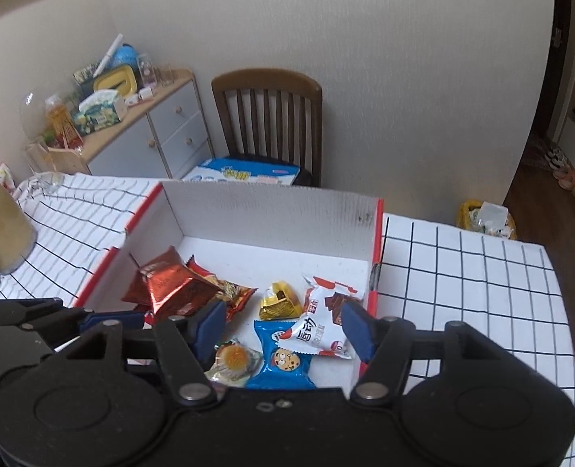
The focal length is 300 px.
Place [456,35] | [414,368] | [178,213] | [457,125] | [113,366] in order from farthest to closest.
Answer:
[457,125] > [456,35] > [178,213] > [414,368] > [113,366]

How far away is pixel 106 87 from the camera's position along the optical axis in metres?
0.791

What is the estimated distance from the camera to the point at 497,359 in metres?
0.063

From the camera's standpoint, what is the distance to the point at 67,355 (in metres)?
0.061

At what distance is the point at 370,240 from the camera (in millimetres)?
349

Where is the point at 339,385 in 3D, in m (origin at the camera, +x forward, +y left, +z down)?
(0.276, -0.053, 0.155)

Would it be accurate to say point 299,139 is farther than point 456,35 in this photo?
Yes

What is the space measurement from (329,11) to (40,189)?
0.974 meters

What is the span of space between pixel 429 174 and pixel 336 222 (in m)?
0.899

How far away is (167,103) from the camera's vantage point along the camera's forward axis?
90.8 centimetres

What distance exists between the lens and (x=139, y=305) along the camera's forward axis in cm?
29.0

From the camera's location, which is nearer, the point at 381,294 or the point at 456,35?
the point at 381,294

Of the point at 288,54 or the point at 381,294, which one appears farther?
the point at 288,54

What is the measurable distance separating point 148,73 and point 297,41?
0.566 m

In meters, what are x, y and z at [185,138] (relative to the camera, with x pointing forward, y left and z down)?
(1.052, 0.385, -0.361)

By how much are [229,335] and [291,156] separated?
2.887 ft

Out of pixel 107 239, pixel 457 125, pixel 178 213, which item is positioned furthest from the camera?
pixel 457 125

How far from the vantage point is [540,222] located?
1.334 meters

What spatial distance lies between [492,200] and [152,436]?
134.6cm

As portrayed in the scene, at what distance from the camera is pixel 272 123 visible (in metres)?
1.083

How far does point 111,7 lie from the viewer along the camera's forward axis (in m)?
0.810

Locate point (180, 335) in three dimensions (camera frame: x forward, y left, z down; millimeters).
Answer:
(82, 32, 30)

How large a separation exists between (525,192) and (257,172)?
1.739 metres
